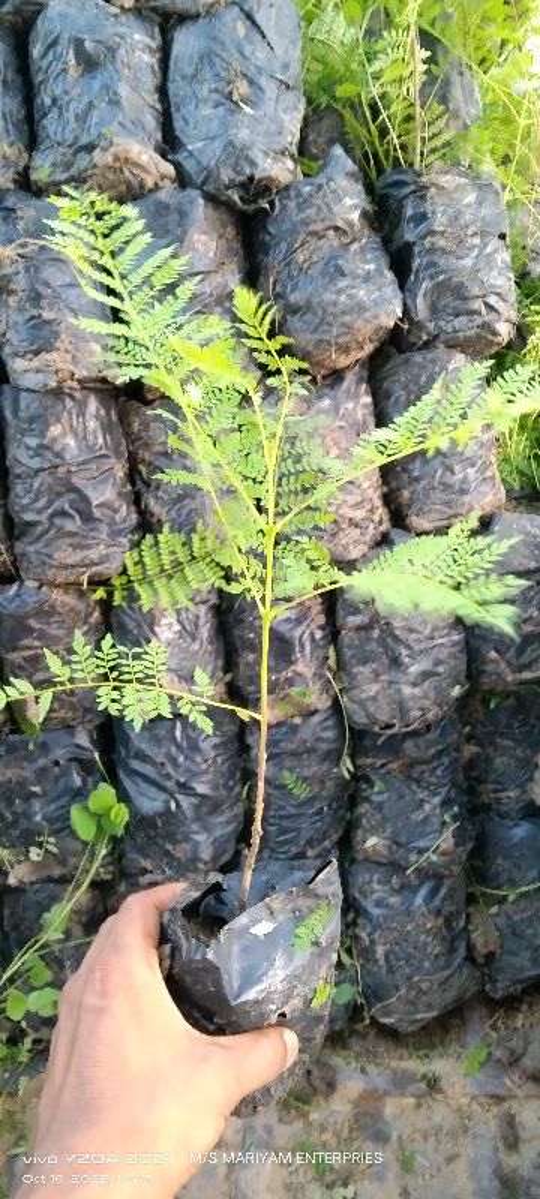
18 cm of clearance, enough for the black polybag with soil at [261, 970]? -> Yes.
